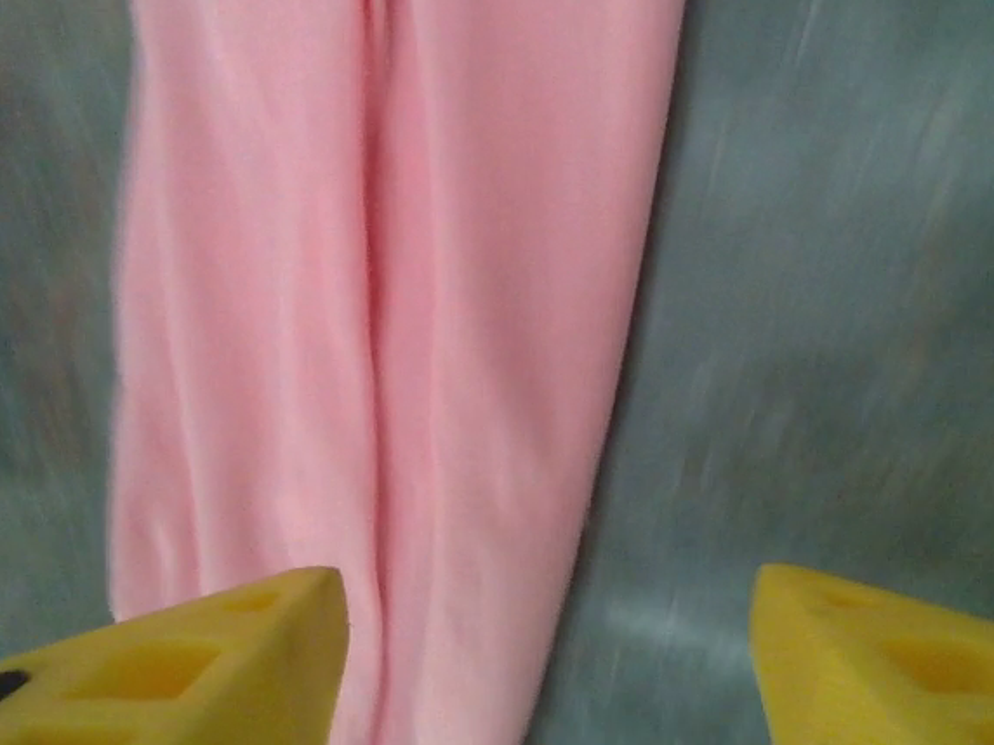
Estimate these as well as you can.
sensor-to-pink cloth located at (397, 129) distance ... 6.1 inches.
left/right shift for the pink cloth ... 1.3 inches left.
vertical error from the gripper's centerline to the pink cloth, wrist view ... 1.9 inches up.
